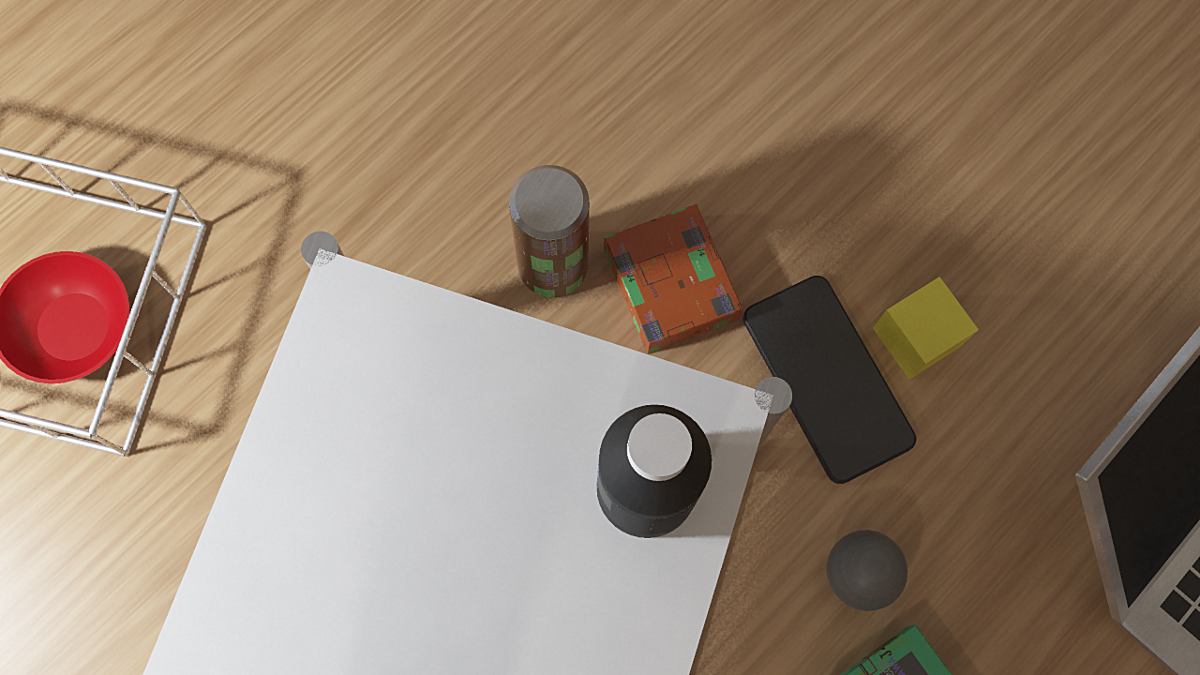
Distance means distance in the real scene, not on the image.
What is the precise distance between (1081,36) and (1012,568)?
17.01 inches

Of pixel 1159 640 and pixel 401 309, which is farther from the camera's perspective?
pixel 1159 640

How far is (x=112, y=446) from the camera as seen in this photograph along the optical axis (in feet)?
2.979

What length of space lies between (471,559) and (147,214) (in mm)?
435

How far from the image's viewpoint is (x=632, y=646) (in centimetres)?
71.1

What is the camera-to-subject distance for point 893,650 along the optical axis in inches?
34.93

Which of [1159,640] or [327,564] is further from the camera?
[1159,640]

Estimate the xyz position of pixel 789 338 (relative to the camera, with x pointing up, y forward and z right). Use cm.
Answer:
(-0.1, 96.4, 14.0)

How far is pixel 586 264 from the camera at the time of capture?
95.6 cm

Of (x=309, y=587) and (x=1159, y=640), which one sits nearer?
(x=309, y=587)

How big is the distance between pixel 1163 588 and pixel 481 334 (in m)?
0.522

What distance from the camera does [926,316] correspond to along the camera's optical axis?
92.9cm

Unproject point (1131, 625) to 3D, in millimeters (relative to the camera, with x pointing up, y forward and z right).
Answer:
(-201, 907, 370)

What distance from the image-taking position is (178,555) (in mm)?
922

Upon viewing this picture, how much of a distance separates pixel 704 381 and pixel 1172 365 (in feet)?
0.953

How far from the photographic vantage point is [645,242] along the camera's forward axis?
96.3 cm

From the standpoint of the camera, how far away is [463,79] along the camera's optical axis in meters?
1.026
